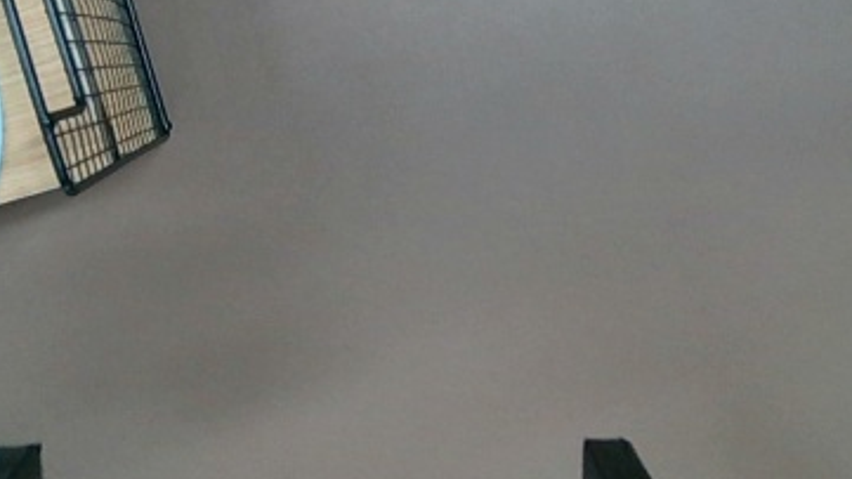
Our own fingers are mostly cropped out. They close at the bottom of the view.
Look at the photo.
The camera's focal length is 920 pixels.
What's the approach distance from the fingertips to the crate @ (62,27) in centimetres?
around 24.1 centimetres
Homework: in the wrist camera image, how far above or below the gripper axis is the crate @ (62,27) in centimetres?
7.4 centimetres up
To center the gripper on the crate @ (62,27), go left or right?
left
